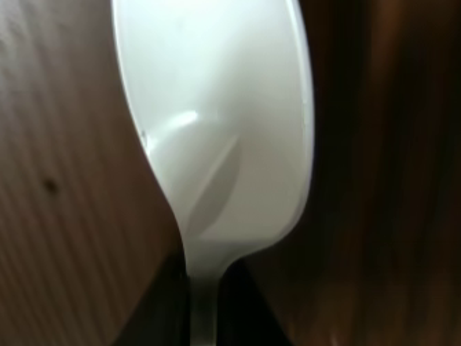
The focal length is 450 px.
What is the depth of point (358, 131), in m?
0.08
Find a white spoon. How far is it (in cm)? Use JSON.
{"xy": [212, 50], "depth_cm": 7.4}
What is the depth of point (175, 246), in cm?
9.9
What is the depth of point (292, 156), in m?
0.08
